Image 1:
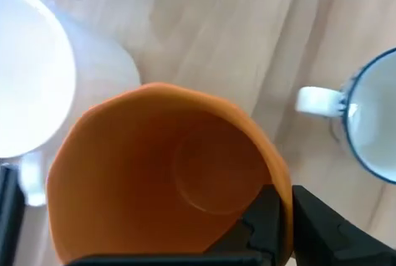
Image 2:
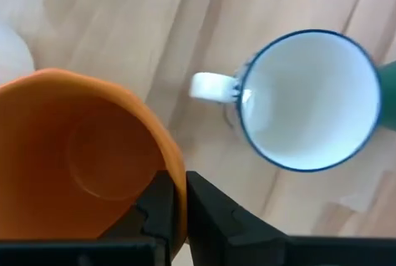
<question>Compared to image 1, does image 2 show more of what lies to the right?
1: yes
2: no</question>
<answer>1</answer>
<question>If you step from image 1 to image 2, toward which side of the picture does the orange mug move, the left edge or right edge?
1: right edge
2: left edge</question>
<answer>2</answer>
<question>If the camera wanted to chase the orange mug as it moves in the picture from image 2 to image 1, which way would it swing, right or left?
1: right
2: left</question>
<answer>1</answer>
